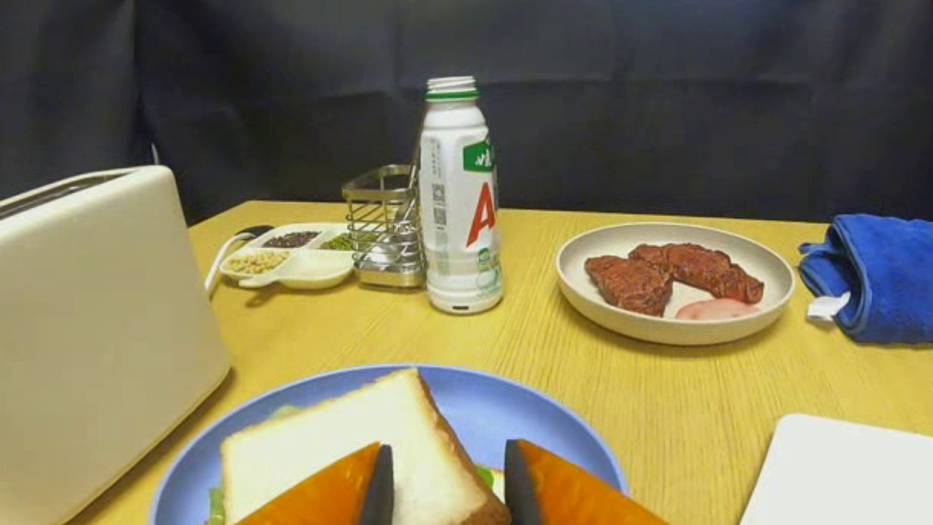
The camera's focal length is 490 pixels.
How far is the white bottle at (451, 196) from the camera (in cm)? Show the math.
Physical size ≈ 6.1 cm
Edge pixels: (417, 199), (495, 194)
Size in the image = √((495 - 417)² + (199 - 194)²) = 78 px
Distance = focal length · physical size / size in the image = 490 · 6.1 / 78 = 38.3 cm
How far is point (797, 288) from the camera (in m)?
0.390
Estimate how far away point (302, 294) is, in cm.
46.6
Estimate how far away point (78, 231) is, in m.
0.190
